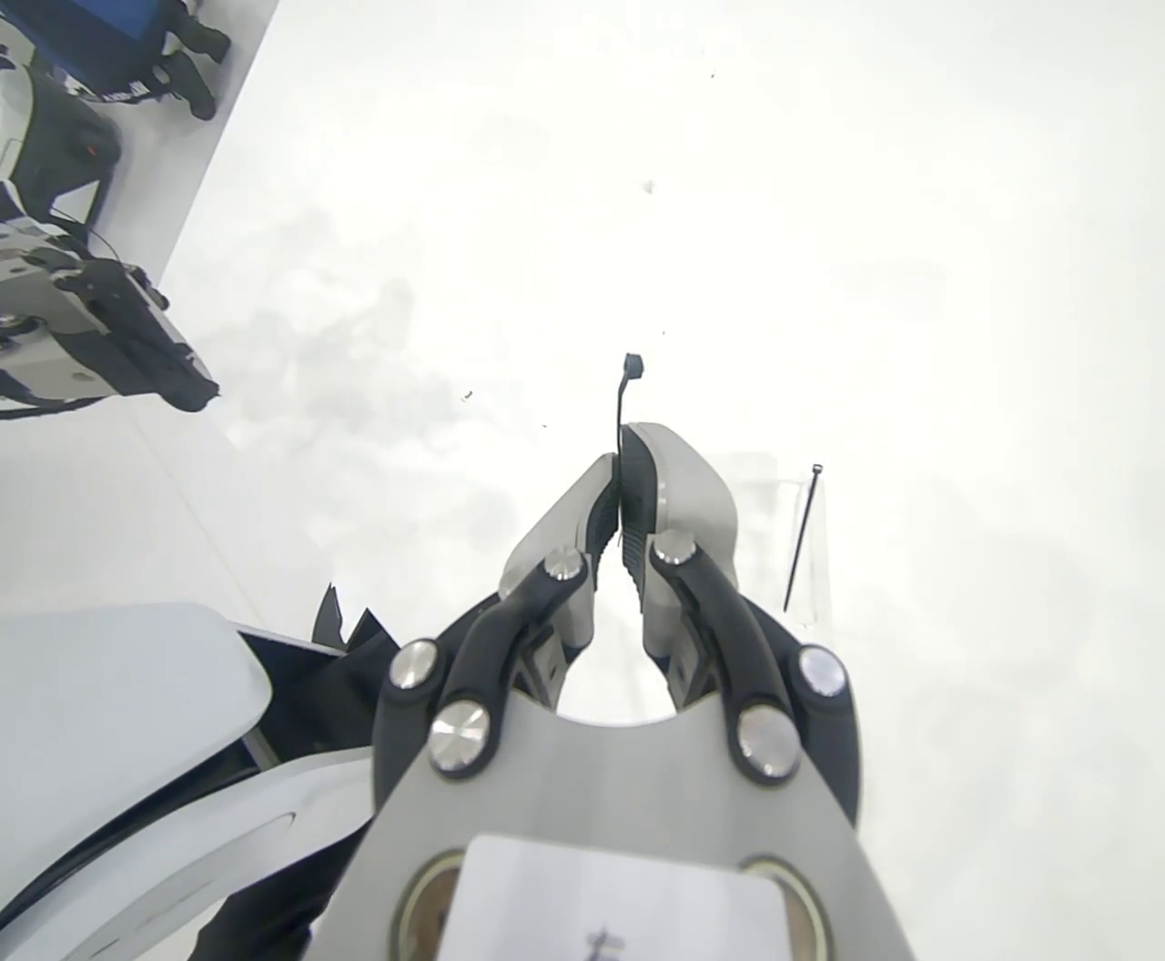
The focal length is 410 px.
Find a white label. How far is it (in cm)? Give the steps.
Position in the image: (528, 899)
Edges: (454, 898), (782, 898)
Apparent size = 782 - 454 = 328 px
Actual size ~ 3.6 cm
Distance = focal length * actual size / apparent size = 410 * 3.6 / 328 = 4.5 cm
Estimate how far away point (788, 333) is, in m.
0.25
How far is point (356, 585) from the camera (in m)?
0.36
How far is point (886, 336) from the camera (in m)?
0.23
